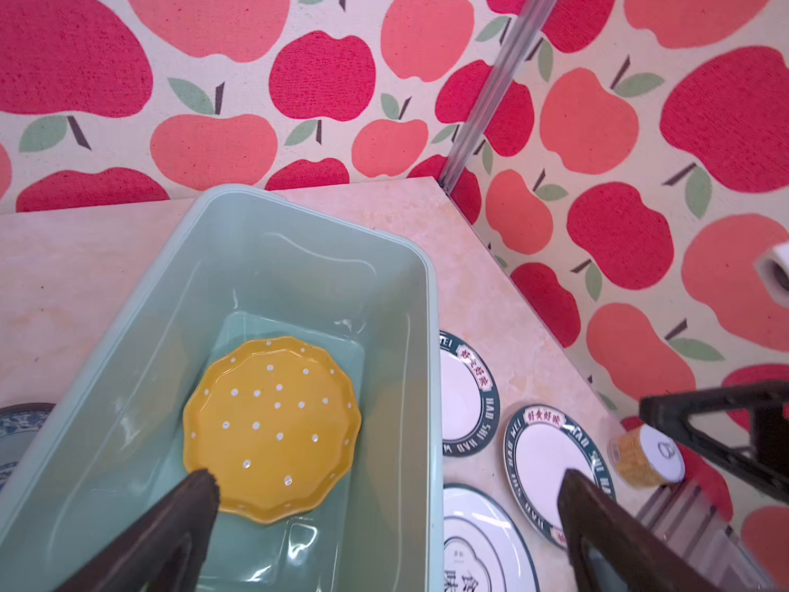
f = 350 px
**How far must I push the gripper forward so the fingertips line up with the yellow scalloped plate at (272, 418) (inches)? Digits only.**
9.6

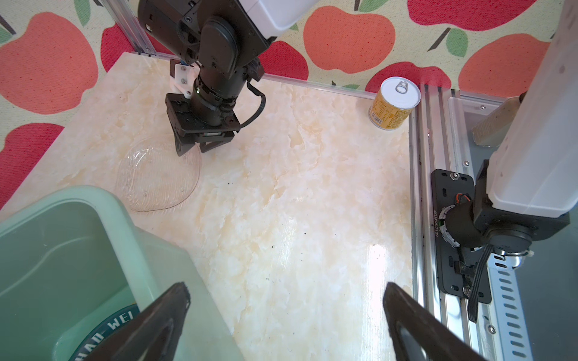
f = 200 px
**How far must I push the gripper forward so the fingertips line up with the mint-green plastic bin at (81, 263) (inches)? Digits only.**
3.9

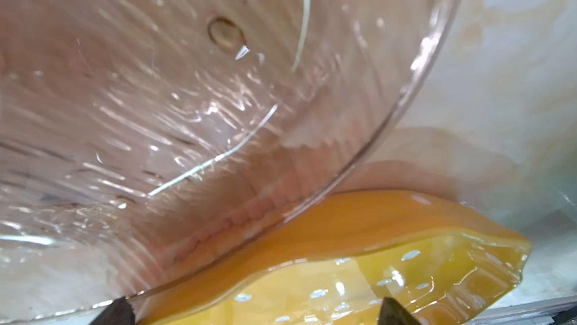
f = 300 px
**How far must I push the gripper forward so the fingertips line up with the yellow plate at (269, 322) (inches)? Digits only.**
1.6

